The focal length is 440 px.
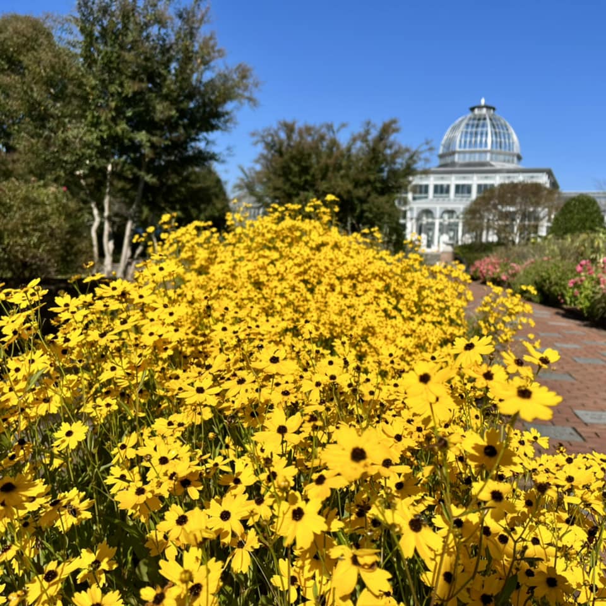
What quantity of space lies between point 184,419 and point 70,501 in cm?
47

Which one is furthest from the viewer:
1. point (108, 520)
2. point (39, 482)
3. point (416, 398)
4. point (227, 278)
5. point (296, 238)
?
point (296, 238)

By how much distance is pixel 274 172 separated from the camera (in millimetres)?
17062

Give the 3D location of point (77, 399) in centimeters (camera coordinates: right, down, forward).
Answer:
(-121, 52, 240)

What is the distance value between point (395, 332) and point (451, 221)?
60594 millimetres

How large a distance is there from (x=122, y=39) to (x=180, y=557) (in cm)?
1377

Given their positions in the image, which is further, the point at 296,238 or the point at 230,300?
the point at 296,238

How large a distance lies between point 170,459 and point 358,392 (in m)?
0.77

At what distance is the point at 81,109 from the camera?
40.6 ft

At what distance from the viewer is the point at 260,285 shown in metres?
5.05

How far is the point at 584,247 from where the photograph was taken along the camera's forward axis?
41.8 ft

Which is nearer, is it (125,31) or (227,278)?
(227,278)

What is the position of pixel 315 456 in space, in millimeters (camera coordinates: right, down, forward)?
(42, 496, 1441)

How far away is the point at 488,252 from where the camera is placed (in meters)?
25.8

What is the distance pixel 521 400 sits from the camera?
855mm

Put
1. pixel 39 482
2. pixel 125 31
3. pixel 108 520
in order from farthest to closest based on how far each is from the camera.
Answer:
pixel 125 31 > pixel 108 520 > pixel 39 482

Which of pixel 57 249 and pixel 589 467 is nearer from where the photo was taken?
pixel 589 467

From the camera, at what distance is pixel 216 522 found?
1.12 meters

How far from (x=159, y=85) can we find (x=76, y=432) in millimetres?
13290

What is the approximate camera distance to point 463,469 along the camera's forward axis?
1.51 meters

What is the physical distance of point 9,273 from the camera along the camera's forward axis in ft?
30.4

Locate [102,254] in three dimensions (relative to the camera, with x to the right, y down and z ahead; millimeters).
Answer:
(-8524, -2081, 18922)

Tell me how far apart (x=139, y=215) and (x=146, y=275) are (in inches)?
615
